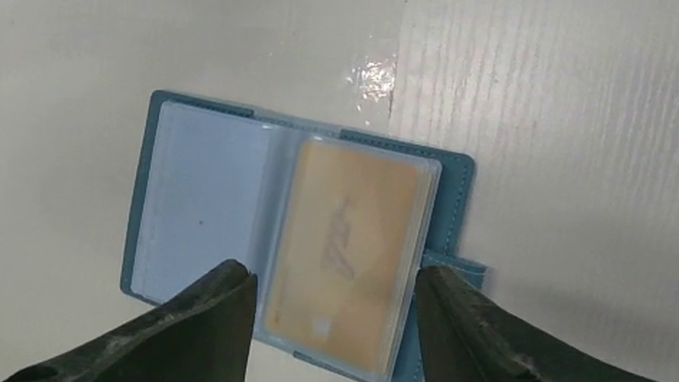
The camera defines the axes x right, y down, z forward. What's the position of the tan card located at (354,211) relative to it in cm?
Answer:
(0.5, 0.2, 23.5)
